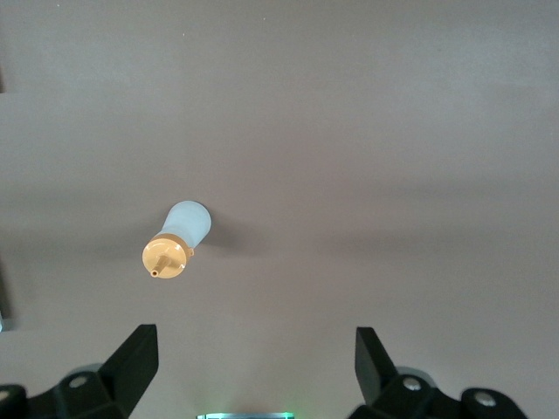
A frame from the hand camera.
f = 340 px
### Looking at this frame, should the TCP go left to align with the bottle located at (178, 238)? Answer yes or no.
yes

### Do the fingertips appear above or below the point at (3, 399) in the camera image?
above

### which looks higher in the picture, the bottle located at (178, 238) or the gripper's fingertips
the bottle located at (178, 238)

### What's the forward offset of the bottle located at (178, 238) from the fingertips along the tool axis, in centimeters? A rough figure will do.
25 cm

